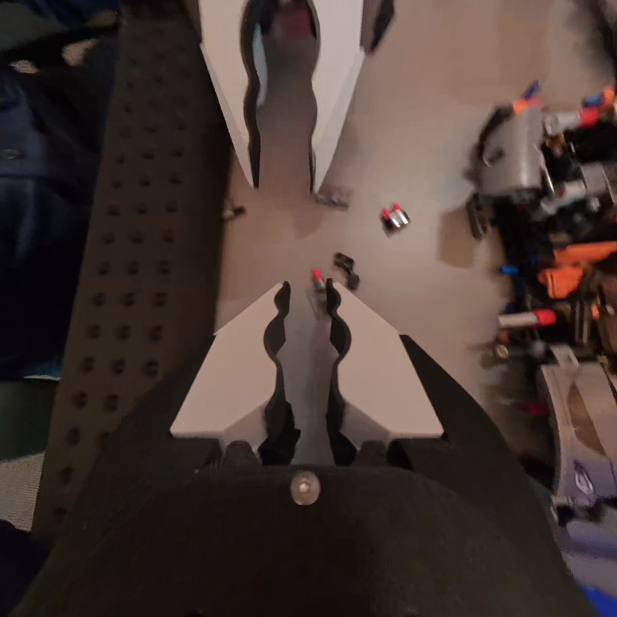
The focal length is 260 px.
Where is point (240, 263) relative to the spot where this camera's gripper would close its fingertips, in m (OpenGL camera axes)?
(-0.050, 0.018, -0.036)

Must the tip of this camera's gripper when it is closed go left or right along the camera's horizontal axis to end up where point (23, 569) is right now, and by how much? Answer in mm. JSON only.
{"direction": "left", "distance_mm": 153}

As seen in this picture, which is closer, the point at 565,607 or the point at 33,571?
the point at 565,607

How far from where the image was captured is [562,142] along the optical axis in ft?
0.467

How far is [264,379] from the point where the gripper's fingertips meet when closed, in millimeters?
85

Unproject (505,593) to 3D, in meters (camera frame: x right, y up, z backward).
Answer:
(0.029, -0.042, -0.038)

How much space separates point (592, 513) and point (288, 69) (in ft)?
1.102

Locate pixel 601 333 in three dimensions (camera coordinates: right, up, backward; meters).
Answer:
(0.137, -0.012, -0.121)

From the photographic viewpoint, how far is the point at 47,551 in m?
0.147

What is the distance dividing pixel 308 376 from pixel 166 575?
0.132 metres

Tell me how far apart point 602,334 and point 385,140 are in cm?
17.4

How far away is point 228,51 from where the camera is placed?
0.406ft

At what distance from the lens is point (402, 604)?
1.46 inches

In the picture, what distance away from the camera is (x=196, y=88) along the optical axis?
0.636 ft

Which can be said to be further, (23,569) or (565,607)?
(23,569)

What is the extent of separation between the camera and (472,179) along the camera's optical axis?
0.591ft

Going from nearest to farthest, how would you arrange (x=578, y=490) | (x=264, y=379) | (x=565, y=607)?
(x=565, y=607) → (x=264, y=379) → (x=578, y=490)

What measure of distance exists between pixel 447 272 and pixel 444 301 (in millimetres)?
20

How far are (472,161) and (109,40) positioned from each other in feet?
1.586

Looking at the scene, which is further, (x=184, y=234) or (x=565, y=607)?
(x=184, y=234)

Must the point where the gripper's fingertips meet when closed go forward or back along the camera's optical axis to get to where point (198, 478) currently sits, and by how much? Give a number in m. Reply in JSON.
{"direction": "back", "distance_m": 0.102}

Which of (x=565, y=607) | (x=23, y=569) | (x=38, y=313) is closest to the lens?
(x=565, y=607)

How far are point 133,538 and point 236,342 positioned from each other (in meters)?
0.054

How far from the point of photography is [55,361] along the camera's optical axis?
0.341m

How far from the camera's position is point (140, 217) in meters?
0.179

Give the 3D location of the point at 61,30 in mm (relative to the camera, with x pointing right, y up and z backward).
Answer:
(-358, 404, -375)

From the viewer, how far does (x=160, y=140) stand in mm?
189
